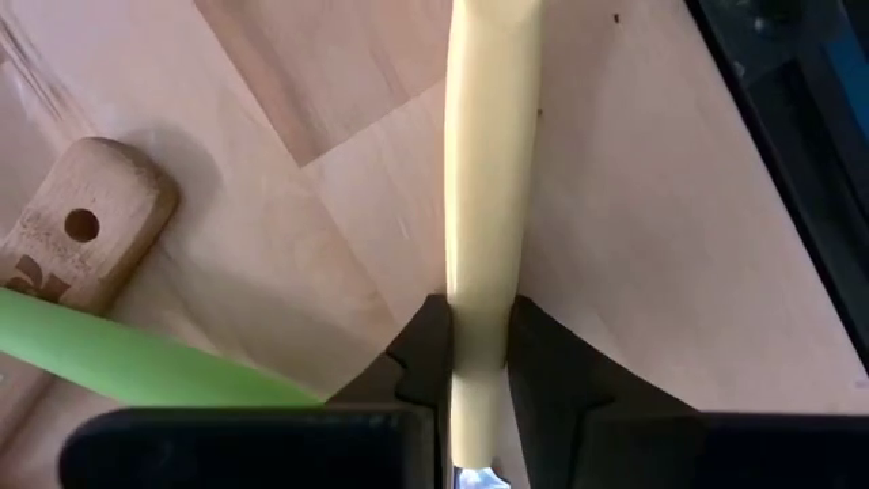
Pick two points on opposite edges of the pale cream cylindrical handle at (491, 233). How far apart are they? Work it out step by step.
True span ≈ 1.6 cm
Endpoints: (446, 231), (522, 235)
Apparent span = √((522 - 446)² + (235 - 231)²) = 76 px
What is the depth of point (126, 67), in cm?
10.1
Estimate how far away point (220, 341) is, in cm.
11.8
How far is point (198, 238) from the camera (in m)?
0.111
